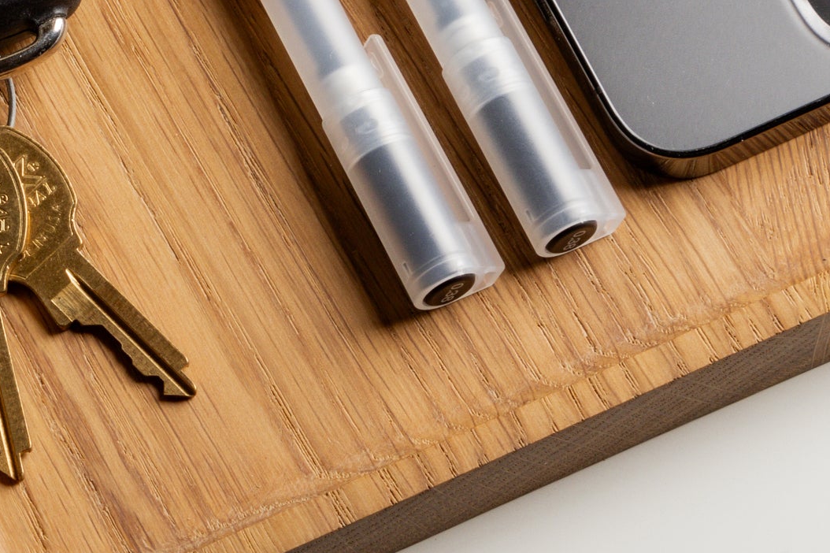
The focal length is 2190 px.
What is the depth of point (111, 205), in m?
0.362
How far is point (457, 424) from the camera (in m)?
0.351
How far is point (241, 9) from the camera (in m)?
0.369
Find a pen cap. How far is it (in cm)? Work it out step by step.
Location: (526, 133)
Edges: (468, 20), (584, 243)
Size in the image = √((584 − 468)² + (243 − 20)²) = 251 px
Actual size ≈ 4.1 cm
Distance from the camera = focal length × actual size / size in the image = 2190 × 4.1 / 251 = 35.8 cm
